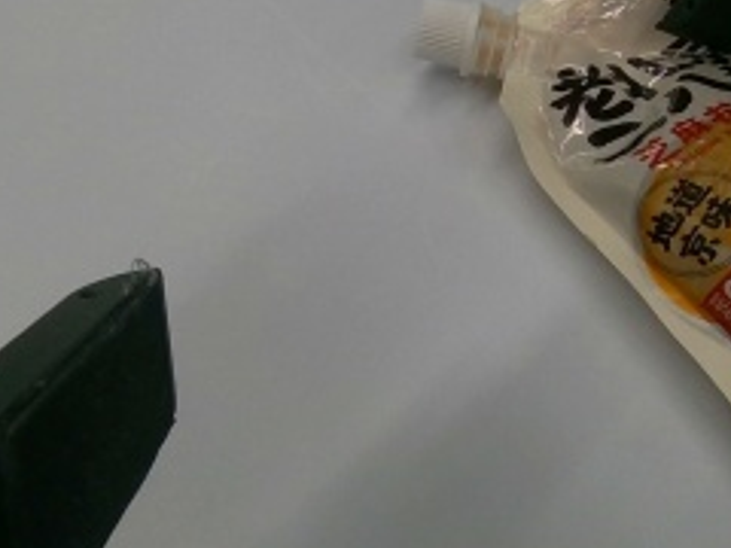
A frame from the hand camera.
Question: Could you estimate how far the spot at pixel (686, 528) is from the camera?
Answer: Roughly 0.124 meters

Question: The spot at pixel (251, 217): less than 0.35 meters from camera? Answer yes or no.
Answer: Yes

